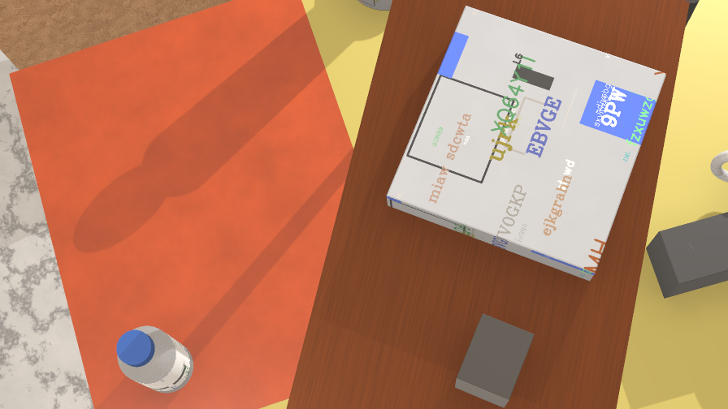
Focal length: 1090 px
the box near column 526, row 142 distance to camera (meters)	0.75
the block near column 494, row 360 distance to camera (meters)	0.68
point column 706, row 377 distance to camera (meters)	1.01
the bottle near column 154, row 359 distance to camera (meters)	0.94
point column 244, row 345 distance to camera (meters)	1.04
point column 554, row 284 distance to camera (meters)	0.75
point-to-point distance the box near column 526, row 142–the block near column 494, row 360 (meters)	0.16
